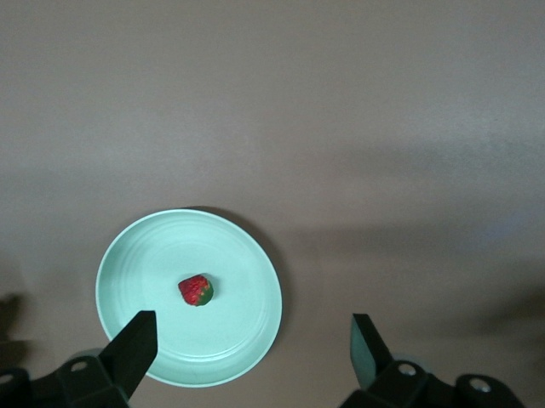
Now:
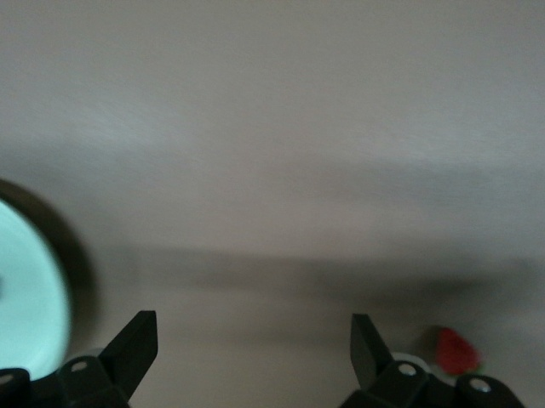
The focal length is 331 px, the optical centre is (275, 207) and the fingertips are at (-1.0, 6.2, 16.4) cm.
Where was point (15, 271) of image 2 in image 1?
[232, 273]
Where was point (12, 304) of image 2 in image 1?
[228, 298]
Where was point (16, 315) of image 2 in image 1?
[232, 306]
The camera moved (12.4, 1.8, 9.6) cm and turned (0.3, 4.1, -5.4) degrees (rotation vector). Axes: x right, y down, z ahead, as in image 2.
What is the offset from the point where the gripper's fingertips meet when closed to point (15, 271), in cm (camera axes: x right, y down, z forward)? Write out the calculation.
In image 1: (232, 273)
Lens distortion: small
Without the rotation = (232, 273) rotated by (-0.3, -4.1, 5.4) degrees = (201, 270)
Parallax in x = 201 - 15 = 186 px
Pixels from centre = 201 - 275 = -74 px
Depth = (focal length · move right - pixels from centre · move ahead) / parallax = (331 · 12.4 - (-74) · 9.6) / 186 = (4104.4 - (-710.4)) / 186 = 4814.8 / 186 = 25.9 cm
Right of the camera ≈ -20.5 cm
Down from the camera ≈ 5.1 cm
From the fingertips = (right, down, depth) - fingertips = (-20.5, 5.1, 25.9) - (-1.0, 6.2, 16.4) = (-19.5, -1.1, 9.5) cm
Between the fingers? no
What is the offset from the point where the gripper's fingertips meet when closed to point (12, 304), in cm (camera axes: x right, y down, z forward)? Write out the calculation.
In image 1: (228, 298)
Lens distortion: small
Without the rotation = (228, 298) rotated by (-0.3, -4.1, 5.4) degrees = (195, 295)
Parallax in x = 195 - 12 = 183 px
Pixels from centre = 195 - 275 = -80 px
Depth = (focal length · move right - pixels from centre · move ahead) / parallax = (331 · 12.4 - (-80) · 9.6) / 183 = (4104.4 - (-768)) / 183 = 4872.4 / 183 = 26.6 cm
Right of the camera ≈ -21.4 cm
Down from the camera ≈ 7.9 cm
From the fingertips = (right, down, depth) - fingertips = (-21.4, 7.9, 26.6) - (-1.0, 6.2, 16.4) = (-20.4, 1.7, 10.2) cm
Between the fingers? no
